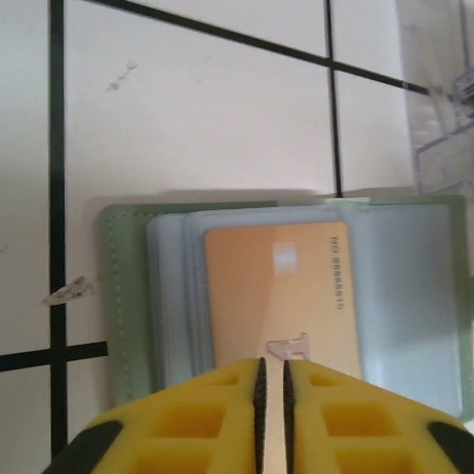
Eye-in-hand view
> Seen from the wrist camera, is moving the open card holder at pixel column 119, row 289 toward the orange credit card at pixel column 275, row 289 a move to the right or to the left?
right
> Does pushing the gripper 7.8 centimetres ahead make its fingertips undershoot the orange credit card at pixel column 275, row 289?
no
